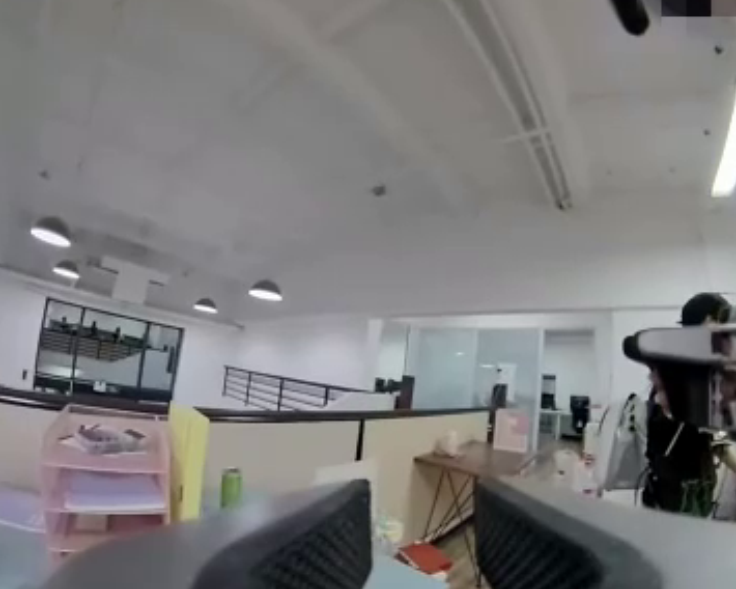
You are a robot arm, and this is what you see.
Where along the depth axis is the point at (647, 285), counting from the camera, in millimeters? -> The point at (647, 285) sits about 2537 millimeters away.
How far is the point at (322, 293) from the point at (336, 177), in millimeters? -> Roughly 2214 millimeters.
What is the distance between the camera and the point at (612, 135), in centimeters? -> Its depth is about 229.6 centimeters.
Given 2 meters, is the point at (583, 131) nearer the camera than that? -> no
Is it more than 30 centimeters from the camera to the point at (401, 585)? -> yes
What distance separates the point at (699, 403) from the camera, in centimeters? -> Approximately 18.7 centimeters.
